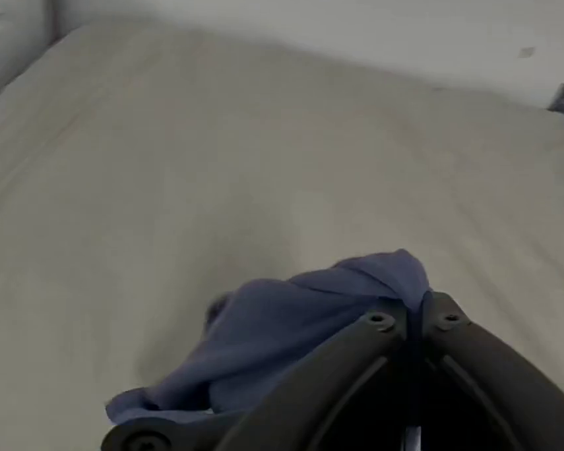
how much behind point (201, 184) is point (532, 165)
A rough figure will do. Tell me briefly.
13 cm, approximately.
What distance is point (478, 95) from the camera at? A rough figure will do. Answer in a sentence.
The camera is 100 cm from point (478, 95).
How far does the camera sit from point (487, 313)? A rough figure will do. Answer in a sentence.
That's 56 cm.
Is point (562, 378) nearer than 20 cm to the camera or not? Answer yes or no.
no
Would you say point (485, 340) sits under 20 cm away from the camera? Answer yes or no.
yes
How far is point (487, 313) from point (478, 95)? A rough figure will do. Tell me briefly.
Somewhere around 77 cm.
